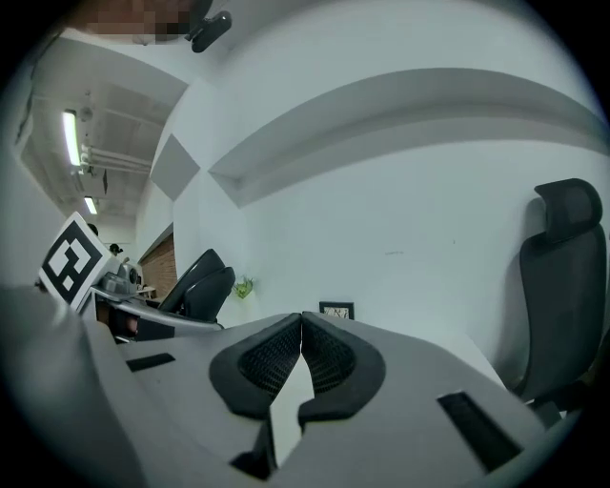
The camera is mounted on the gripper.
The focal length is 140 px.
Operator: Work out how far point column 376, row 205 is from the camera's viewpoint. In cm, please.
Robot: 38.4
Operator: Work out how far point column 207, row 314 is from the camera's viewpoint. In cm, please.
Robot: 12.9
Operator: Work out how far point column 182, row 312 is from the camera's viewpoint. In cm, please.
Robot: 11.3
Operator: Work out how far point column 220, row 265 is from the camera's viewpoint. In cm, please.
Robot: 15.4
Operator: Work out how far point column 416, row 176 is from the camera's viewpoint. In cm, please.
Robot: 32.8
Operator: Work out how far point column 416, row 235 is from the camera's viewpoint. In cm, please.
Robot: 33.4
